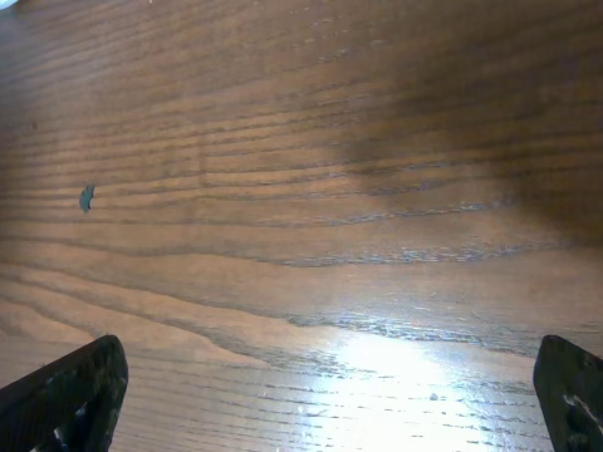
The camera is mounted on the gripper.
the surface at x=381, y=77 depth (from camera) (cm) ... 15.8
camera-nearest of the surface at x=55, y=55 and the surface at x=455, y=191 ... surface at x=455, y=191
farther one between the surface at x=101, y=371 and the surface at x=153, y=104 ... surface at x=153, y=104
